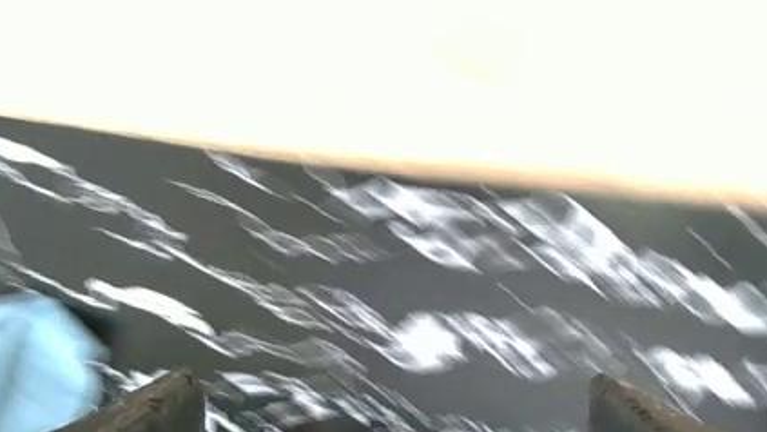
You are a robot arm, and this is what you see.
Compared with the fingertips, the tan cloth @ (x=675, y=26) sits off to the side by eighty-one millimetres right.
Relative to my fingers, the blue-grey garment @ (x=9, y=367) is on my left.
The fingertips would come level with the tan cloth @ (x=675, y=26) after a forward move of one hundred fifteen millimetres.
